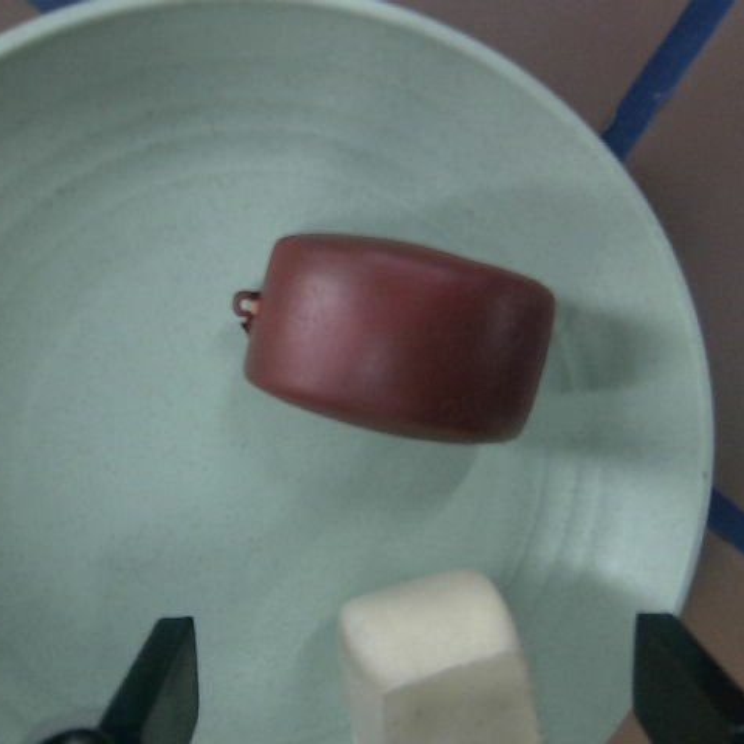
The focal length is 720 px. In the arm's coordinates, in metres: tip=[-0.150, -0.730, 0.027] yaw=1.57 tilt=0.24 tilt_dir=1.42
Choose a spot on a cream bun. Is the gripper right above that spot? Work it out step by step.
Cream bun: at (440, 657)
Going straight down, the gripper lands at: (409, 631)
Gap right in the image ≈ -0.001 m
Gap up in the image ≈ 0.006 m (as if seen from straight overhead; perspective puts the point's pixel below the landing spot)
Image right, in the arm's axes = (cos(yaw), sin(yaw)) = (cos(1.57), sin(1.57)) = (0.001, 1.000)
Image up, in the arm's axes = (-sin(yaw), cos(yaw)) = (-1.000, 0.001)
Move = gap right × image right + gap up × image up = -0.001 × (0.001, 1.000) + 0.006 × (-1.000, 0.001) = (-0.006, -0.001) m
Target = tip + move = (-0.150, -0.730) + (-0.006, -0.001) = (-0.156, -0.731) m
Distance to move = √((-0.006)² + (-0.001)²) = 0.006 m
Lined up (within 0.02 m)? 0.006 < 0.02, so yes
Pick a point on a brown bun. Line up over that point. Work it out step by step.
Brown bun: at (397, 337)
Going straight down, the gripper lands at: (409, 631)
Gap right in the image ≈ -0.009 m
Gap up in the image ≈ 0.068 m
Image right, in the arm's axes = (cos(yaw), sin(yaw)) = (cos(1.57), sin(1.57)) = (0.001, 1.000)
Image up, in the arm's axes = (-sin(yaw), cos(yaw)) = (-1.000, 0.001)
Move = gap right × image right + gap up × image up = -0.009 × (0.001, 1.000) + 0.068 × (-1.000, 0.001) = (-0.068, -0.009) m
Target = tip + move = (-0.150, -0.730) + (-0.068, -0.009) = (-0.218, -0.739) m
Distance to move = √((-0.068)² + (-0.009)²) = 0.069 m
Lined up before moving (within 0.02 m)? 0.069 ≥ 0.02, so no
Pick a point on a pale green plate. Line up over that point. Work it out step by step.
Pale green plate: at (27, 465)
Going straight down, the gripper lands at: (409, 631)
Gap right in the image ≈ -0.079 m
Gap up in the image ≈ 0.040 m
Image right, in the arm's axes = (cos(yaw), sin(yaw)) = (cos(1.57), sin(1.57)) = (0.001, 1.000)
Image up, in the arm's axes = (-sin(yaw), cos(yaw)) = (-1.000, 0.001)
Move = gap right × image right + gap up × image up = -0.079 × (0.001, 1.000) + 0.040 × (-1.000, 0.001) = (-0.040, -0.079) m
Target = tip + move = (-0.150, -0.730) + (-0.040, -0.079) = (-0.190, -0.809) m
Distance to move = √((-0.040)² + (-0.079)²) = 0.089 m
Lined up before moving (within 0.02 m)? 0.089 ≥ 0.02, so no
